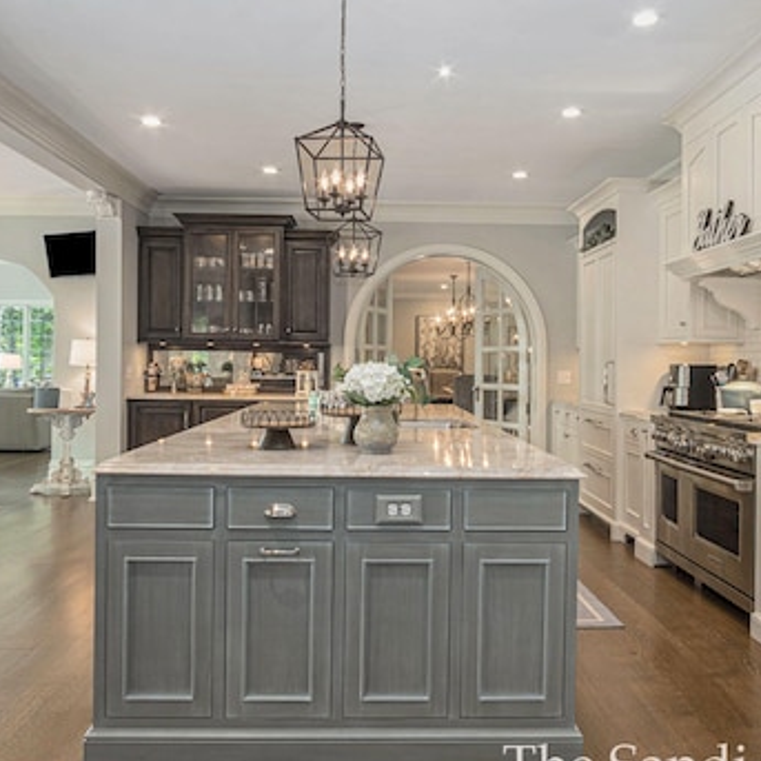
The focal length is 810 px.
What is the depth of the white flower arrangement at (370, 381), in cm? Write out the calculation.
Edge pixels: (340, 388), (410, 384)
Real size ~ 25.5 cm
Size in the image = sqrt((410 - 340)**2 + (388 - 384)**2) = 70 px
Distance = focal length * real size / size in the image = 810 * 25.5 / 70 = 295.1 cm
